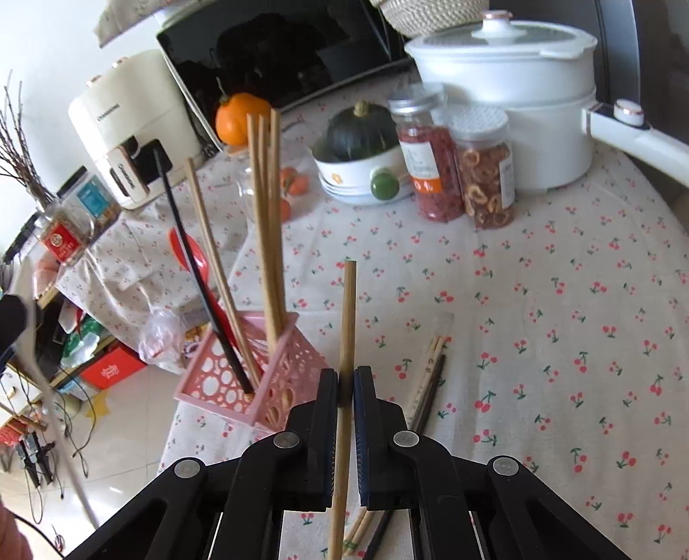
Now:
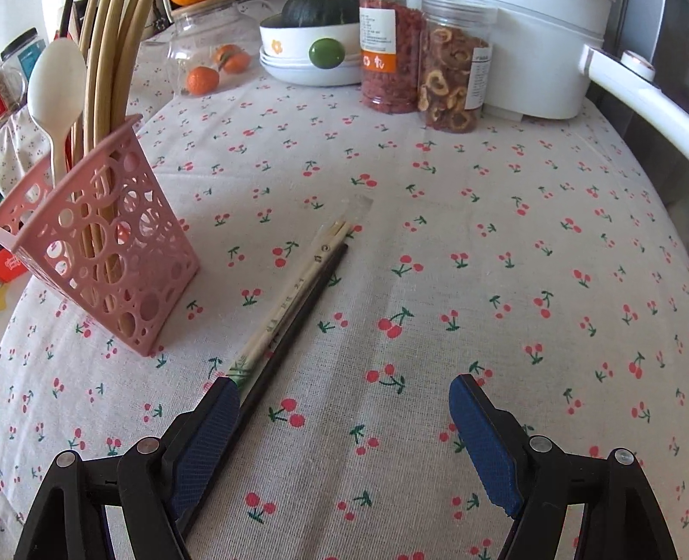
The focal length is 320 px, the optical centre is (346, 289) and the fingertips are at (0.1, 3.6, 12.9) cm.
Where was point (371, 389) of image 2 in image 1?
[477, 446]
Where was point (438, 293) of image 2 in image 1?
[509, 375]
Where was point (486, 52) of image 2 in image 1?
[509, 160]
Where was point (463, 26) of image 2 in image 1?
[486, 145]
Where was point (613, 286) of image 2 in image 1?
[635, 328]
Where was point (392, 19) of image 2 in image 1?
[429, 150]
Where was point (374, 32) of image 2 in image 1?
[418, 162]
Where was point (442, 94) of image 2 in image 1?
[483, 203]
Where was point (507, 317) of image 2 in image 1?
[557, 379]
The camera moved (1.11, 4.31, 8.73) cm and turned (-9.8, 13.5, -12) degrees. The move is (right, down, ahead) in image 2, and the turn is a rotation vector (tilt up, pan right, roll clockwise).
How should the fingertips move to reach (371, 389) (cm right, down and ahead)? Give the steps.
Match in image 1: (477, 446)
Lens distortion: too large to triangulate
Depth by eye ≈ 13.5 cm
Right of the camera = (x - centre x) × depth / focal length = (371 - 346) × 13.5 / 320 = 1.1 cm
Down from the camera = (y - centre y) × depth / focal length = (389 - 289) × 13.5 / 320 = 4.2 cm
From the fingertips = (right, down, depth) - fingertips = (1.1, 4.2, 13.5) - (0.1, 3.6, 12.9) = (1.0, 0.6, 0.6) cm
Is that point where the fingertips would close? yes
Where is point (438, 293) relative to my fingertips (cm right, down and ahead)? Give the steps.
Match in image 1: (509, 375)
Lens distortion: too large to triangulate
Depth by eye ≈ 15.9 cm
Right of the camera = (x - centre x) × depth / focal length = (438 - 346) × 15.9 / 320 = 4.6 cm
Down from the camera = (y - centre y) × depth / focal length = (293 - 289) × 15.9 / 320 = 0.2 cm
From the fingertips = (right, down, depth) - fingertips = (4.6, 0.2, 15.9) - (0.1, 3.6, 12.9) = (4.5, -3.4, 3.0) cm
Is that point where the fingertips would close? no
